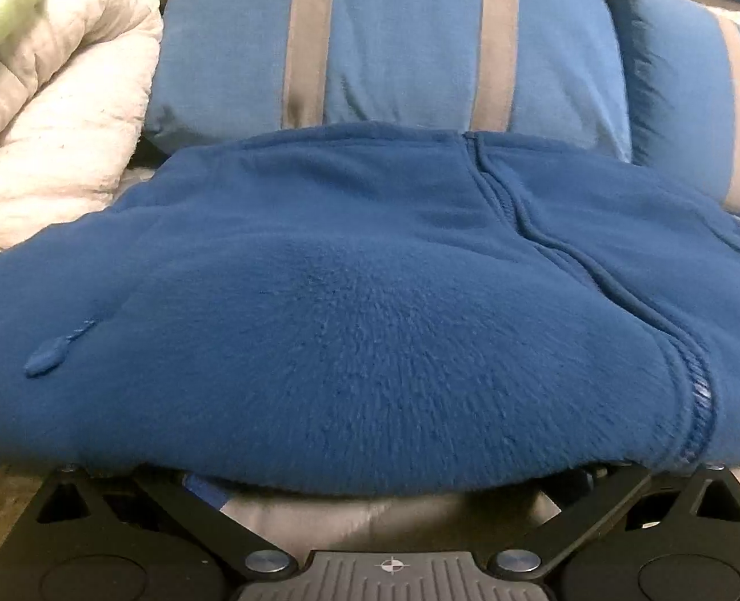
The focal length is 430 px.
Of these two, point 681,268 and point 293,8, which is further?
point 293,8

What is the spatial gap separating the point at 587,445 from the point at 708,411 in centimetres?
4.4

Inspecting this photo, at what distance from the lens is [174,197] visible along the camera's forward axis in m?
0.230

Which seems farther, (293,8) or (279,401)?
(293,8)

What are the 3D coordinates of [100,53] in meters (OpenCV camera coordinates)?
(-0.240, -0.225, 0.270)

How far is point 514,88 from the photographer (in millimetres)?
385

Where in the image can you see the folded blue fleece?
[373,323]

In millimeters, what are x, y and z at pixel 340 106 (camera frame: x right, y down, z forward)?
(-31, -195, 390)

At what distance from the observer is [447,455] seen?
84 millimetres

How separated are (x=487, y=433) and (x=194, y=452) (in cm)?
6.4

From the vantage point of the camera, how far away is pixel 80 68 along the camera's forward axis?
0.831 feet

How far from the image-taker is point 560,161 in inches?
11.40

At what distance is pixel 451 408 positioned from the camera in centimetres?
8.6

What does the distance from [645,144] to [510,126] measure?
0.191 meters

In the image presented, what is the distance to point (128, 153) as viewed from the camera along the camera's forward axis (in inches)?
12.65

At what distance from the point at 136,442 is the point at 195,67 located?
402mm

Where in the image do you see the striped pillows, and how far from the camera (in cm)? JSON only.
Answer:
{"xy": [396, 43], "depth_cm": 36.7}

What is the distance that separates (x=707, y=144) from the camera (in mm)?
387

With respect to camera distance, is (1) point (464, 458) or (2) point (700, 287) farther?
(2) point (700, 287)
